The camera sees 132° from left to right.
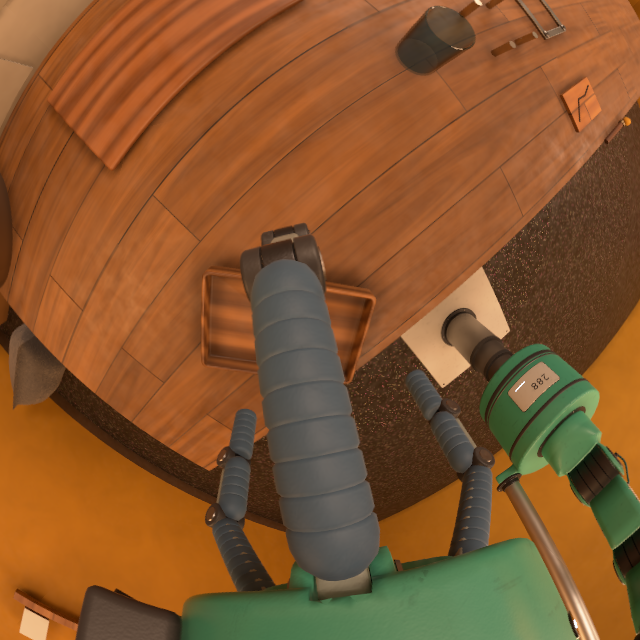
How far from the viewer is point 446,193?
412 millimetres

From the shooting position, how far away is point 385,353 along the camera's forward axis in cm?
158.0

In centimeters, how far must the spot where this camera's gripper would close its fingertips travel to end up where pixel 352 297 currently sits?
31.2

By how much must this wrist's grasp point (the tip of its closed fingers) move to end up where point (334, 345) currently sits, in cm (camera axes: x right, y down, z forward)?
(0.3, -1.9, -12.4)

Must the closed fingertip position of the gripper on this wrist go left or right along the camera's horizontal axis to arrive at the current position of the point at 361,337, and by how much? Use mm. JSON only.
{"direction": "right", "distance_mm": 72}

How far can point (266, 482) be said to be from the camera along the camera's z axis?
2.070 metres

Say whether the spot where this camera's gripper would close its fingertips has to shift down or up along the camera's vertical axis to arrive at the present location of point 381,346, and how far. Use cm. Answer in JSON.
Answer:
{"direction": "down", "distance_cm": 2.8}

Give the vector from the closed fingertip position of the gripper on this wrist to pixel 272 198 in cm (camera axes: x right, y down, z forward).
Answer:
(-7.3, -21.0, 22.1)

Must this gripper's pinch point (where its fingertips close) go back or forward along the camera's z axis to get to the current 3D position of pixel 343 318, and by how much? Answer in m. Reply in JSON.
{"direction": "forward", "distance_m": 0.316}

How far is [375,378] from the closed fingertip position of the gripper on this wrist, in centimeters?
155.6

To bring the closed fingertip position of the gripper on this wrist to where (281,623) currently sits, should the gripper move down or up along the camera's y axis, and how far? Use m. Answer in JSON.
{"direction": "down", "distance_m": 0.021}

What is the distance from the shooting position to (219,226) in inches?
15.93

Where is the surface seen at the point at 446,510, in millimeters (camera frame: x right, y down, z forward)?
(1360, 2048, 2282)

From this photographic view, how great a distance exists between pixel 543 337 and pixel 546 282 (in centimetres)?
49.0

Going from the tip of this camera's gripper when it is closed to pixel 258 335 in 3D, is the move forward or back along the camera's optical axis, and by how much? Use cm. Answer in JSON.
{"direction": "back", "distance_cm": 12.4}

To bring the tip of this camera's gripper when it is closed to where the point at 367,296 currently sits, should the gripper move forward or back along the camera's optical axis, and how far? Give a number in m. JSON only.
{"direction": "forward", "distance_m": 0.265}

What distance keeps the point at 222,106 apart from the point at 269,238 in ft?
1.290

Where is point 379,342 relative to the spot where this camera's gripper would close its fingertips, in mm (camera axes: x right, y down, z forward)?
(115, 20, 353)

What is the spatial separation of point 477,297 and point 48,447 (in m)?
2.868

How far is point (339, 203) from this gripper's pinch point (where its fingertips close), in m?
0.313
